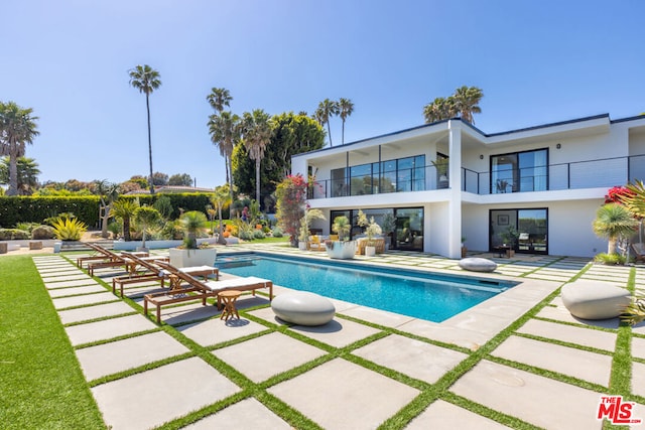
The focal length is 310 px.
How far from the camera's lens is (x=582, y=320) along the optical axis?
5.01m

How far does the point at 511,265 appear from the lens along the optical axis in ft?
36.1

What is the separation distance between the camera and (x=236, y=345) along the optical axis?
158 inches

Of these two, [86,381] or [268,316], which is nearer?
[86,381]

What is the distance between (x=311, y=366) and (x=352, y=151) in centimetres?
1537

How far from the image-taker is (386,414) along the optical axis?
2553 mm

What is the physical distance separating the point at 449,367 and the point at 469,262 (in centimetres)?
701

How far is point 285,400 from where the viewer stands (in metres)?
2.75

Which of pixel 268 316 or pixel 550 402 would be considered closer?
pixel 550 402

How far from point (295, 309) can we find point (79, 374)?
2.57m

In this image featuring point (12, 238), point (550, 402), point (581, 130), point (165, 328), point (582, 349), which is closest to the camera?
point (550, 402)

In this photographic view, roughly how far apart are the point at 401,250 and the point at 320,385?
13982 mm

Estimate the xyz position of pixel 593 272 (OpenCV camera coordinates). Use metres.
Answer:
(8.06, 1.71, 9.35)

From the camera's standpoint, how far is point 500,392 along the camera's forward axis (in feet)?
9.55

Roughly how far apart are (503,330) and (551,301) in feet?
8.00

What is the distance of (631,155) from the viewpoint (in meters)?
13.4

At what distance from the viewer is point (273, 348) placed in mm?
3918

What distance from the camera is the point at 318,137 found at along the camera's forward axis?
34.9 m

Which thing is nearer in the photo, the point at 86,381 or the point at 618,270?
the point at 86,381

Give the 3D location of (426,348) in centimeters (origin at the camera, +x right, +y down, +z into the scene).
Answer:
(130, 167, 392)

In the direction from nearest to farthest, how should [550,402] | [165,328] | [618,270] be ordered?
[550,402] → [165,328] → [618,270]

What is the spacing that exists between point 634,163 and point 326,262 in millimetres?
13609

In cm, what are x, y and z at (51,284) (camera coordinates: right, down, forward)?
(-655, 168, 760)
